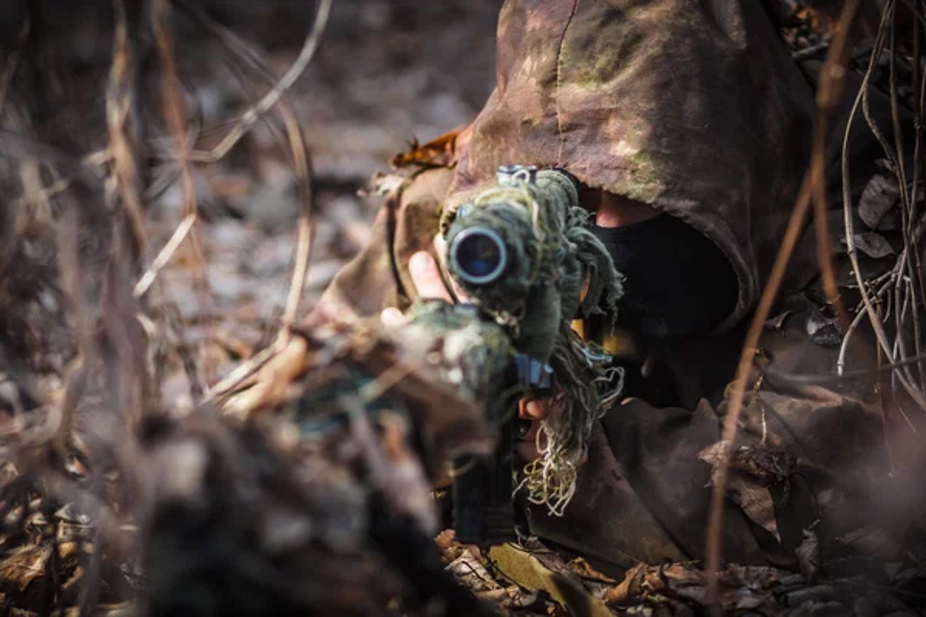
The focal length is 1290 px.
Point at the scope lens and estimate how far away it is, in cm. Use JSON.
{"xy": [479, 255], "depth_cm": 103.6}
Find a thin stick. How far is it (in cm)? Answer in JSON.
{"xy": [164, 255], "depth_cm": 99.3}
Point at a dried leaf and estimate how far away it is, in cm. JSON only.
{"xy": [749, 480], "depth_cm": 128.7}
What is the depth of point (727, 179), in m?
1.34
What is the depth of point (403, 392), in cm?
94.3
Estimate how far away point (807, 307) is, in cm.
140.2
